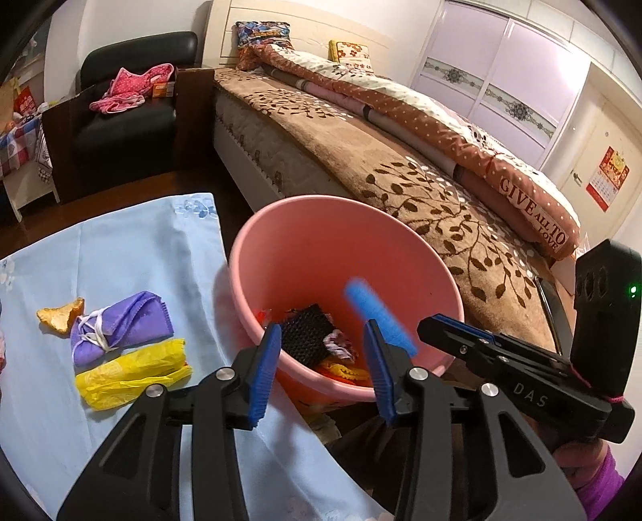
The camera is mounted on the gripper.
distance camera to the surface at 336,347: 327 mm
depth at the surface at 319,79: 742 mm
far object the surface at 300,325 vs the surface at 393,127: The surface at 393,127
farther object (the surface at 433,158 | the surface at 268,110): The surface at 268,110
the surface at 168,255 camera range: 204 mm
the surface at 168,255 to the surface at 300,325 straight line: 210 mm
